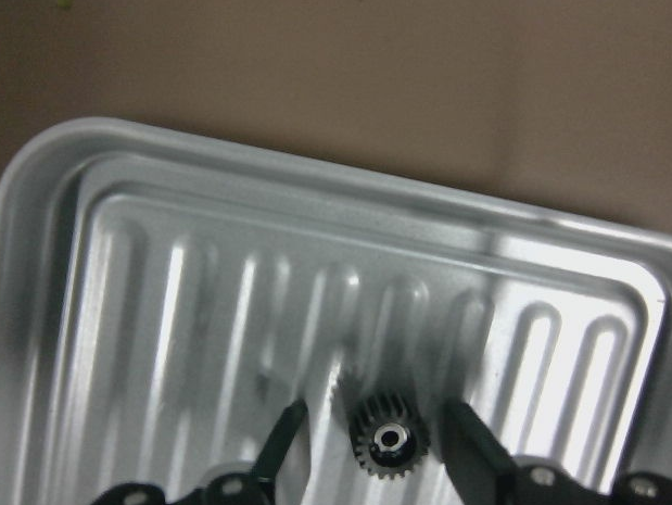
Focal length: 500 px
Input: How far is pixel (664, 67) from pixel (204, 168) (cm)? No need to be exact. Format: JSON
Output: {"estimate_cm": 13}
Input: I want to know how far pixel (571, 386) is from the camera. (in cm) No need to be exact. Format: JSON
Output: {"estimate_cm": 15}
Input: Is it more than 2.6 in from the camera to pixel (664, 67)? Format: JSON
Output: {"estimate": true}
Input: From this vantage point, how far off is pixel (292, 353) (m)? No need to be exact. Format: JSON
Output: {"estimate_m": 0.15}
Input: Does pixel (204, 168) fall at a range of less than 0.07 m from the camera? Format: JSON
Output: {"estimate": false}
